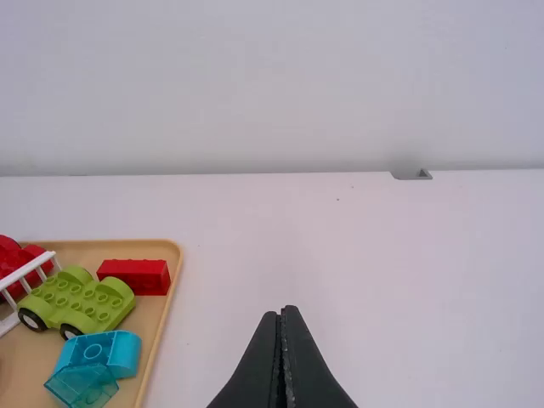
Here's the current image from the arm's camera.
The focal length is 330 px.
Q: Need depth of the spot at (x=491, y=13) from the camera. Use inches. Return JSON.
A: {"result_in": 18.8}
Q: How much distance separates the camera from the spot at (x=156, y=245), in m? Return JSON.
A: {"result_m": 0.394}
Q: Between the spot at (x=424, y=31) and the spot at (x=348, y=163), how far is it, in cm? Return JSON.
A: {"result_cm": 23.0}
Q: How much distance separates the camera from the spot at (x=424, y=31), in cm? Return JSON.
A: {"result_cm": 48.6}
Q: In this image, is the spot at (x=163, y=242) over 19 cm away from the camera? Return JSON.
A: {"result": true}
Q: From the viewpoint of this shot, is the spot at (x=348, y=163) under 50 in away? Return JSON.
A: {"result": true}
